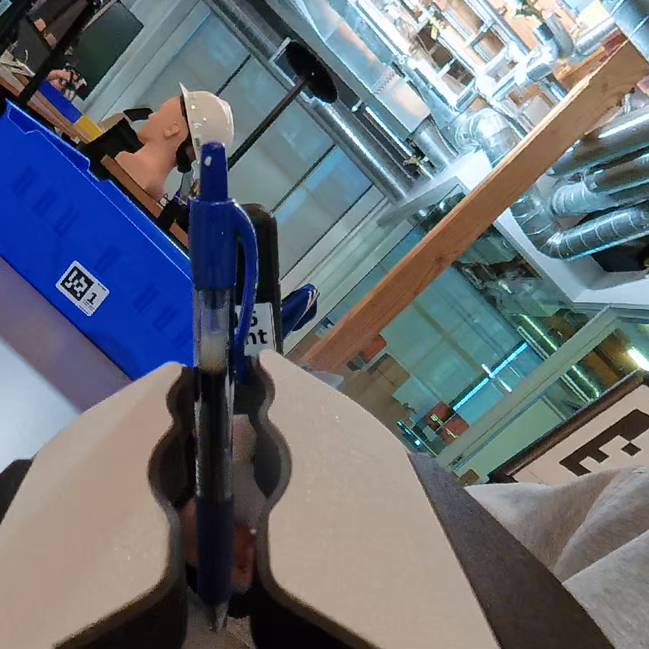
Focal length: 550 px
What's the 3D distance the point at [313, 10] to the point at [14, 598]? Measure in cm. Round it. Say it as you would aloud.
five hundred seventy-six centimetres

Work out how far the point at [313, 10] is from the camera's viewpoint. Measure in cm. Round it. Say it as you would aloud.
five hundred nineteen centimetres

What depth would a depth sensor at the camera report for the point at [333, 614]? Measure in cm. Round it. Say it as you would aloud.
six centimetres

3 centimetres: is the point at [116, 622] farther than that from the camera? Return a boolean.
true

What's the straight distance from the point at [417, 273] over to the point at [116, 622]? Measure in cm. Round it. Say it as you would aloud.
three hundred eight centimetres

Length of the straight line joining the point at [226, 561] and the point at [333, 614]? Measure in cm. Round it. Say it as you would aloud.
eight centimetres

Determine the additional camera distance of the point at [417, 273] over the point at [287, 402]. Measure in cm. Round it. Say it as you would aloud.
two hundred ninety-nine centimetres

